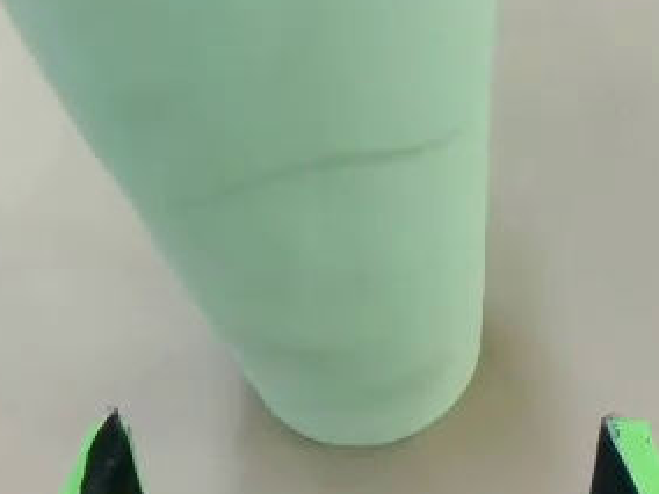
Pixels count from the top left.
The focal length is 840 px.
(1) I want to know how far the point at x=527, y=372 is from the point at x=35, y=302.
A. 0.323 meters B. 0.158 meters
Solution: B. 0.158 meters
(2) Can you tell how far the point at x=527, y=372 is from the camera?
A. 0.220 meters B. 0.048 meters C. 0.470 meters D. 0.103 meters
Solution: A. 0.220 meters
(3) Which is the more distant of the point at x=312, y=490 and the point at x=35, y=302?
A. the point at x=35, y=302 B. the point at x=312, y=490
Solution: A. the point at x=35, y=302
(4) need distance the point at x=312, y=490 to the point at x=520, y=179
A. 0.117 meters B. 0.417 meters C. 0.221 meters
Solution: A. 0.117 meters
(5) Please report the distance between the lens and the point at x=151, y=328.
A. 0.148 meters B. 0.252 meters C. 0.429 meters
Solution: B. 0.252 meters
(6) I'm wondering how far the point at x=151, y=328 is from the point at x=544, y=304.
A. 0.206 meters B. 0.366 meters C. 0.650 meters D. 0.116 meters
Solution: D. 0.116 meters
